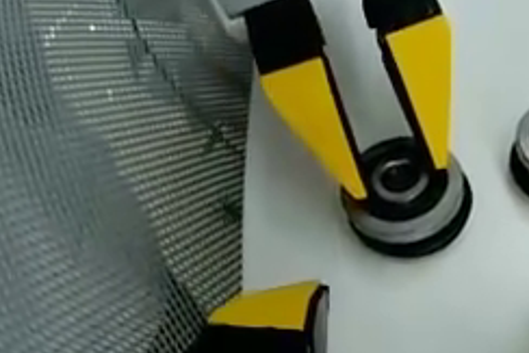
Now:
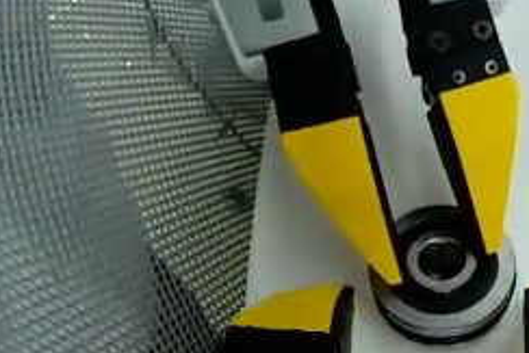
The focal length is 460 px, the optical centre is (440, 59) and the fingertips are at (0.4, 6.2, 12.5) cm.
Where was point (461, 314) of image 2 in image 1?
[418, 221]
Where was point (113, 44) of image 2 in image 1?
[103, 57]
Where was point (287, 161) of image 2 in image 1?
[265, 100]
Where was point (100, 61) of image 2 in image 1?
[93, 73]
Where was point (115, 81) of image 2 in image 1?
[108, 90]
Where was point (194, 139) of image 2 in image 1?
[183, 146]
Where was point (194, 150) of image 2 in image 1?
[184, 156]
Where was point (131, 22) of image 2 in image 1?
[117, 38]
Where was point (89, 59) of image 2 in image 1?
[83, 72]
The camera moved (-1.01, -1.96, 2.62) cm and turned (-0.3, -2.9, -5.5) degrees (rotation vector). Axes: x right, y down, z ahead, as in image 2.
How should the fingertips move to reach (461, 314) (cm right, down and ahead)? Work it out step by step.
Match in image 1: (418, 221)
Lens distortion: too large to triangulate
Depth: about 10.9 cm
Right of the camera: about 0.6 cm
Down from the camera: about 6.8 cm
Offset = (right, down, depth) - fingertips = (0.6, 6.8, 10.9) - (0.4, 6.2, 12.5) = (0.2, 0.6, -1.6) cm
Between the fingers? yes
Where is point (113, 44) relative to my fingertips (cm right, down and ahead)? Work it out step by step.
Match in image 1: (103, 57)
Lens distortion: too large to triangulate
Depth: about 15.5 cm
Right of the camera: about -13.5 cm
Down from the camera: about -0.6 cm
Offset = (right, down, depth) - fingertips = (-13.5, -0.6, 15.5) - (0.4, 6.2, 12.5) = (-13.9, -6.8, 3.0) cm
Between the fingers? no
